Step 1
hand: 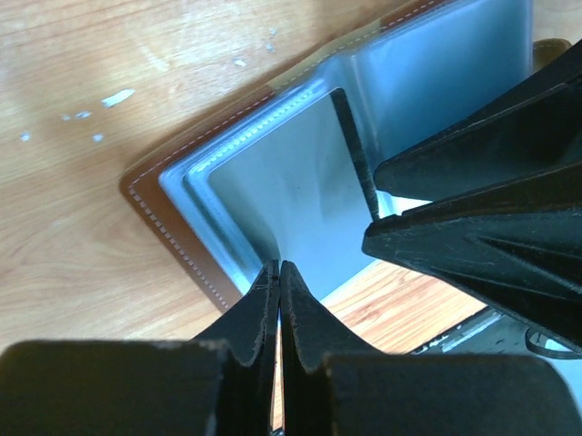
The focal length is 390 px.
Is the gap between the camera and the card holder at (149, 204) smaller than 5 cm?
nope
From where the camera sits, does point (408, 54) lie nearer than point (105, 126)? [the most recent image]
nope
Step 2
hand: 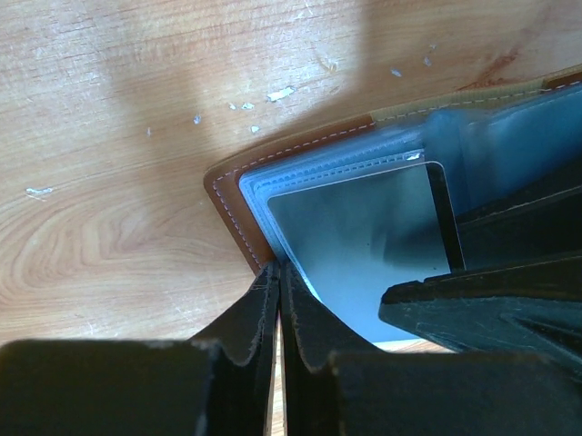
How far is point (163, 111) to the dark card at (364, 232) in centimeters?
7.5 cm
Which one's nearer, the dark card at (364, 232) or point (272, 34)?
point (272, 34)
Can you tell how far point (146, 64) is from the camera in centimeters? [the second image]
10.7 cm
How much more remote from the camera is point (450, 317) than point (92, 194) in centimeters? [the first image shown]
14.6 cm
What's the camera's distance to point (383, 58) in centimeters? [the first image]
13.3 cm
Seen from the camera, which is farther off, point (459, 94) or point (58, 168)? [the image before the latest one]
point (459, 94)
